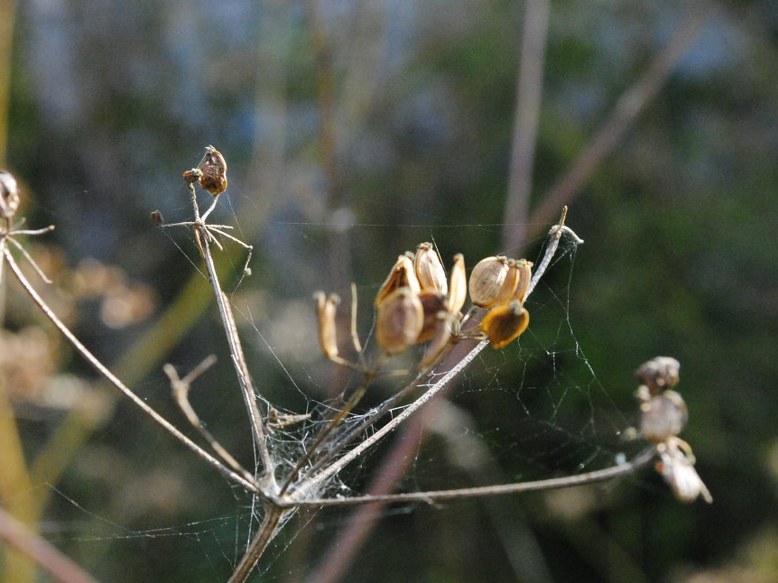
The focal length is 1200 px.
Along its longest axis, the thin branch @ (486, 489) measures 3.4 cm.
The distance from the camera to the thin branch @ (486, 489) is 10.8 cm.
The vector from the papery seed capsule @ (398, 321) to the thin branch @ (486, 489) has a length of 1.7 cm.
